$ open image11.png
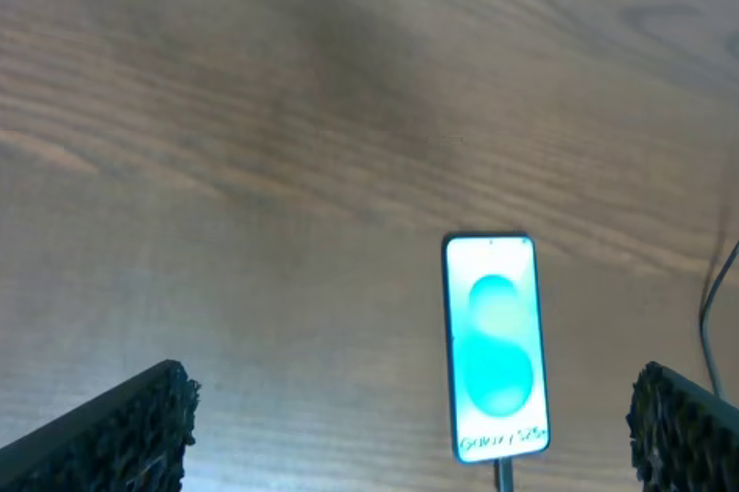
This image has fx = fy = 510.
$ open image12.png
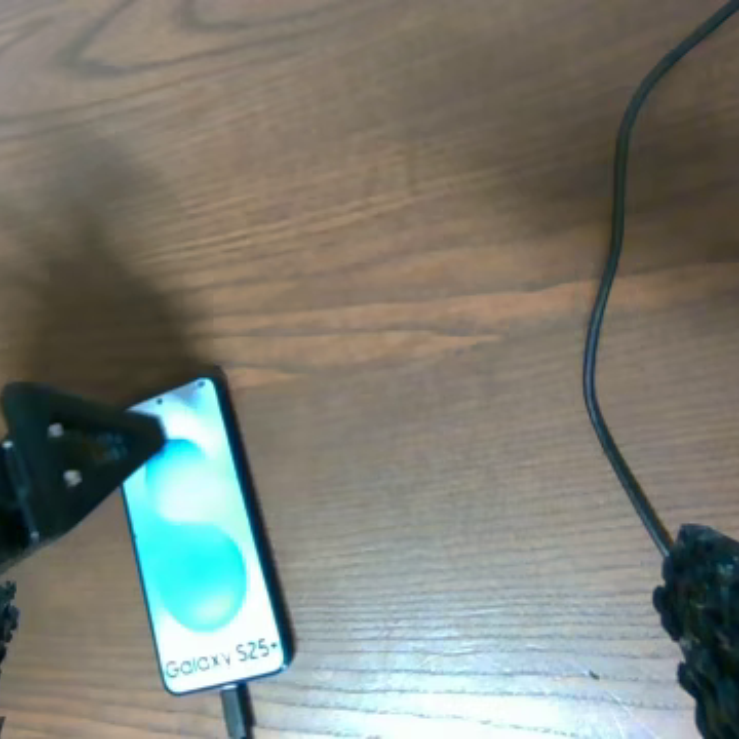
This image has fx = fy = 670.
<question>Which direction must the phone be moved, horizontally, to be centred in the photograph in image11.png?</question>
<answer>left</answer>
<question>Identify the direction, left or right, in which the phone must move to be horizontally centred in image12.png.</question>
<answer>right</answer>
